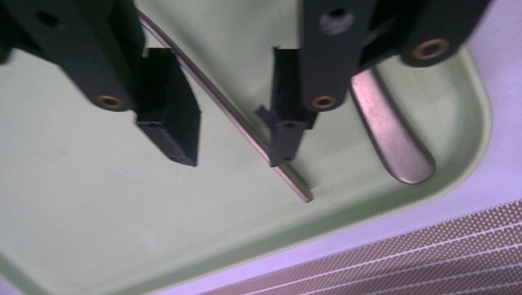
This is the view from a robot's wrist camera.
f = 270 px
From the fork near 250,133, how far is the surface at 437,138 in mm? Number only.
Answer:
84
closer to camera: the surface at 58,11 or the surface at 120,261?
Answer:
surface at 58,11
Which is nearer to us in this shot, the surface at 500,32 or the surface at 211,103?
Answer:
surface at 500,32
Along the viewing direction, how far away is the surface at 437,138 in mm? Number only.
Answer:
114
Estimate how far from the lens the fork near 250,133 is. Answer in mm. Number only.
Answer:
134
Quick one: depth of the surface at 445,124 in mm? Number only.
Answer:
111
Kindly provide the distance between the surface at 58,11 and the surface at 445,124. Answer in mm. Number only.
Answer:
130
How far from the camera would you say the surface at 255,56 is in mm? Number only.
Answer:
119
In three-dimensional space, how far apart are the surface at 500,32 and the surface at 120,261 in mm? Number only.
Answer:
274
